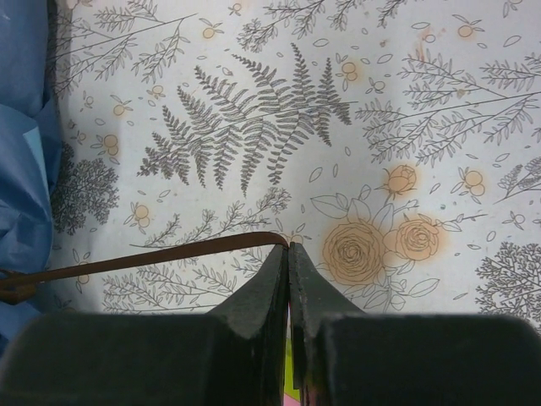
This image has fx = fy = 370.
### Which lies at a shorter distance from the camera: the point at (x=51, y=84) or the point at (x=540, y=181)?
The point at (x=540, y=181)

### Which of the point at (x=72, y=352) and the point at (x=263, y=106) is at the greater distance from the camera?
The point at (x=263, y=106)

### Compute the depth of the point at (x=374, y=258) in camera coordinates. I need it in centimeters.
About 23.2 cm

